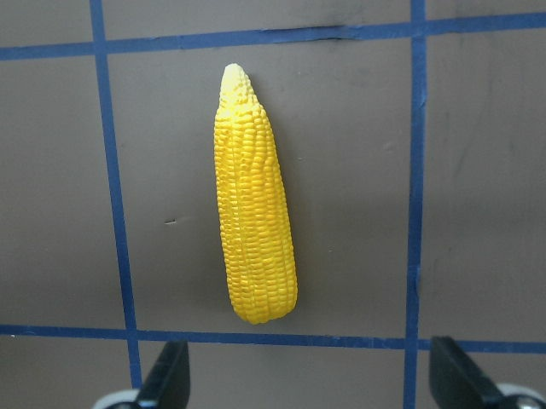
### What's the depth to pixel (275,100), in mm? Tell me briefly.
Along the camera's viewing axis, pixel (275,100) is 295 mm out.

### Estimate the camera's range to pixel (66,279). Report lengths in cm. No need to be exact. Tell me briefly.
Pixel (66,279) has a depth from the camera of 34 cm.

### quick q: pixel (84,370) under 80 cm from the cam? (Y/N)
Y

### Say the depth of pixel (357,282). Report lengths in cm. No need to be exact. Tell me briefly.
From the viewpoint of this photo, pixel (357,282) is 31 cm away.

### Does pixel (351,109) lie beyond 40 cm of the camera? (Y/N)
N

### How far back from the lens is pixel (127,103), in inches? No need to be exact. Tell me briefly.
Measured from the camera, pixel (127,103) is 12 in away.

